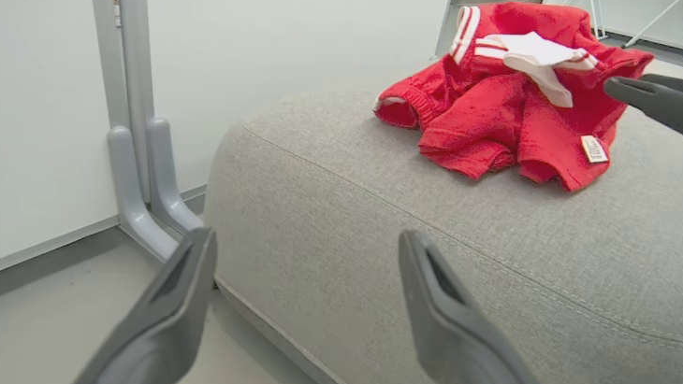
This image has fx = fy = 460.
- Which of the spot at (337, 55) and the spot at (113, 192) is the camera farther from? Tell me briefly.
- That's the spot at (337, 55).
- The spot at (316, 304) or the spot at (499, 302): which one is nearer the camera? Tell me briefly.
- The nearer one is the spot at (499, 302).
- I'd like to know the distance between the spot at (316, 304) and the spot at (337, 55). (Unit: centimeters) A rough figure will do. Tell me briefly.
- ~73 cm
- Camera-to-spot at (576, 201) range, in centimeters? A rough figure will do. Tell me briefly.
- Estimated at 42 cm.
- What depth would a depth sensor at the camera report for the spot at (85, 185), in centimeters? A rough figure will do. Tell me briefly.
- It's about 69 cm away.
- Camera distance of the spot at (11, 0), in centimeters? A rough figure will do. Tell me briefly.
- That's 52 cm.
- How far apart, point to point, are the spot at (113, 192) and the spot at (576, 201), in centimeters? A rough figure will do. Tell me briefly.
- About 67 cm, straight-line.
